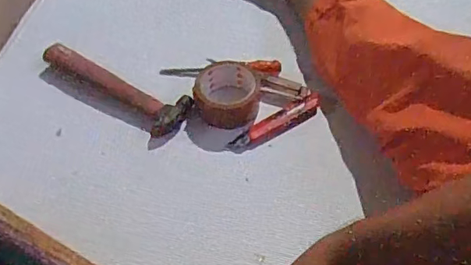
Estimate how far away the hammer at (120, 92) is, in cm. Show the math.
Opposite edges: (42, 58), (187, 117)
Actual size parallel to the image plane ≈ 24.8 cm
Apparent size = sqrt((187 - 42)^2 + (117 - 58)^2) = 157 px
Focal length ≈ 470 px
Depth = focal length * actual size / apparent size = 470 * 24.8 / 157 = 74.2 cm
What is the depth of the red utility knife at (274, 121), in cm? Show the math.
Opposite edges: (230, 149), (318, 98)
Actual size parallel to the image plane ≈ 15.4 cm
Apparent size = sqrt((318 - 230)^2 + (149 - 98)^2) = 102 px
Depth = focal length * actual size / apparent size = 470 * 15.4 / 102 = 71.0 cm
